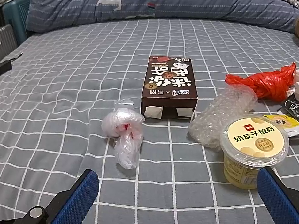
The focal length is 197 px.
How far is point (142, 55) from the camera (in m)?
0.542
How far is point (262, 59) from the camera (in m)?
0.558
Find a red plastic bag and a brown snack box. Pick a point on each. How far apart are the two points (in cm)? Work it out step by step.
Red plastic bag: pixel (268, 84), depth: about 35.1 cm
Brown snack box: pixel (170, 87), depth: about 32.9 cm
Gap in the image plane: about 19.1 cm
Depth gap = 35.1 - 32.9 = 2.2 cm
Total distance = sqrt(gap in the image plane^2 + depth gap^2) = sqrt(19.1^2 + 2.2^2) = 19.2 cm
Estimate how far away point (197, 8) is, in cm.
82.2
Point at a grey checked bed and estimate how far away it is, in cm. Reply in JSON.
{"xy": [147, 212], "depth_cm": 21.4}
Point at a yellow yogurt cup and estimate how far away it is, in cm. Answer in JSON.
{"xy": [252, 151], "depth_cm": 20.3}
